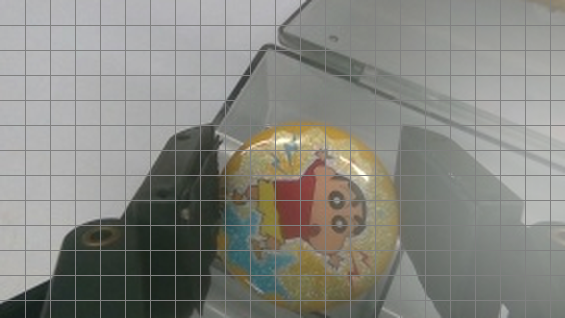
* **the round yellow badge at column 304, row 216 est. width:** 1.4 in.
